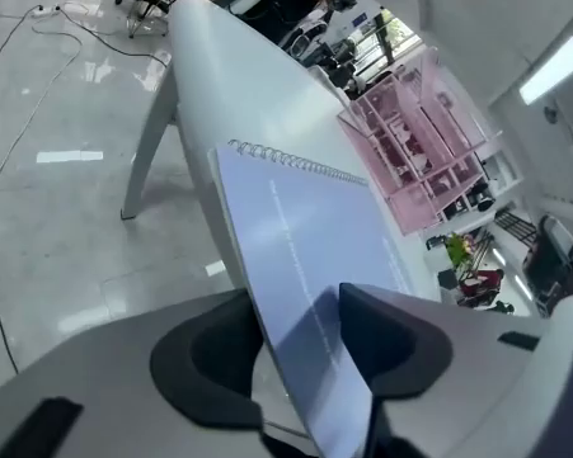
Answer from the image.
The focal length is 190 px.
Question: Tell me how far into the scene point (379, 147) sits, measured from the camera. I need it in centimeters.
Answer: about 36.4 cm

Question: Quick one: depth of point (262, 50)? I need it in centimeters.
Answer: about 24.7 cm

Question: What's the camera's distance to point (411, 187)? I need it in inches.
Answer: about 13.3 in

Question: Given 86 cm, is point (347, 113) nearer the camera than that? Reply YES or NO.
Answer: YES

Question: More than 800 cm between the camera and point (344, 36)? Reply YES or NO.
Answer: NO

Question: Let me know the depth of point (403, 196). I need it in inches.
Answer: about 13.8 in

